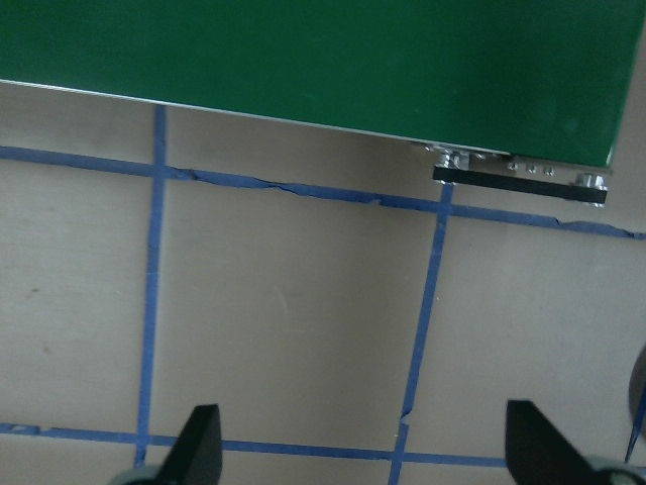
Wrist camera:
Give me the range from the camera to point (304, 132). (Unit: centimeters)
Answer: 37.8 centimeters
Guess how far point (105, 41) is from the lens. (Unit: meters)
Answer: 0.288 meters
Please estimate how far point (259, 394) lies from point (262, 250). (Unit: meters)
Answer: 0.134 meters
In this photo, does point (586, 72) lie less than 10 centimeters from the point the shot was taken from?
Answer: No
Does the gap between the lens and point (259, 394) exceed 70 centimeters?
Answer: No
